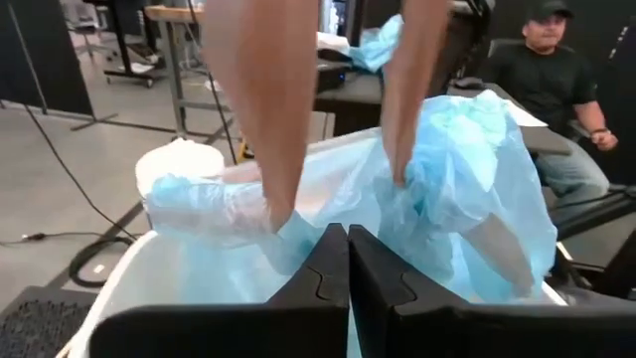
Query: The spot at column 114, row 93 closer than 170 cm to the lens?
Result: No
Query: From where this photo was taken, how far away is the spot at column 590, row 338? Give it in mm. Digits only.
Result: 36
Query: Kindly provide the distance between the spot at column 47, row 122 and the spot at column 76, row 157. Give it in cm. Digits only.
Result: 79.7
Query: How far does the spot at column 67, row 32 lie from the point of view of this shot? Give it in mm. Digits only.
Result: 2570
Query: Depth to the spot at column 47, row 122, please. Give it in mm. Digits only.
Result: 2748
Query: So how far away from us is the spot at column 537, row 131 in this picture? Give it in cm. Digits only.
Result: 87.9
